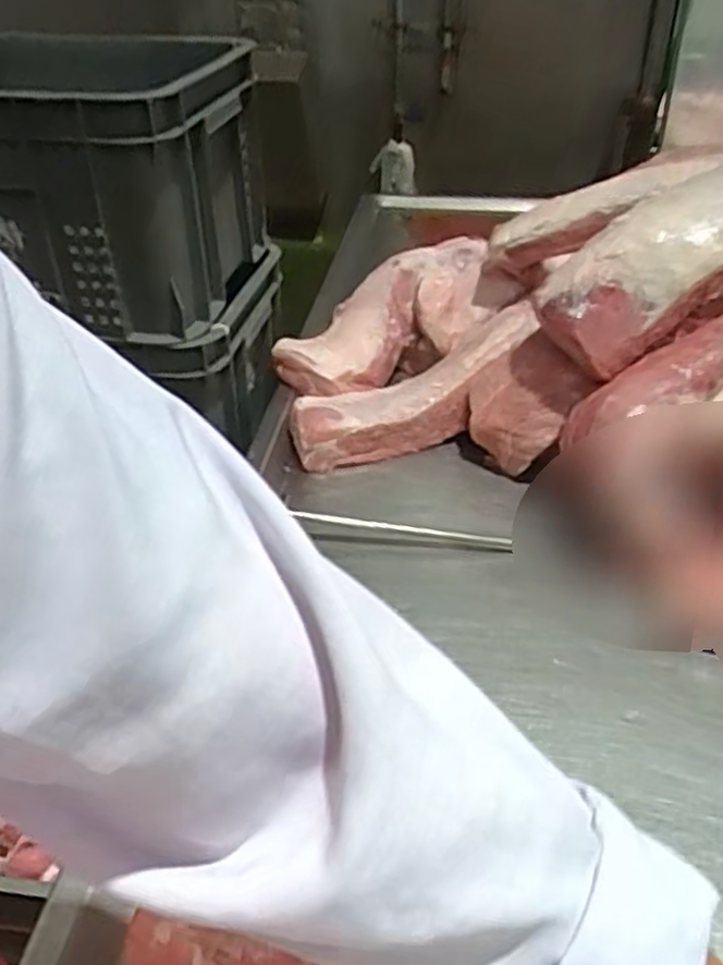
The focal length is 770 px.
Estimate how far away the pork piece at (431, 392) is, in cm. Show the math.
Edge pixels: (290, 433), (539, 324)
Actual size: about 35.7 cm
Size in the image = sqrt((539 - 290)^2 + (433 - 324)^2) = 272 px
Depth = focal length * actual size / size in the image = 770 * 35.7 / 272 = 101.1 cm
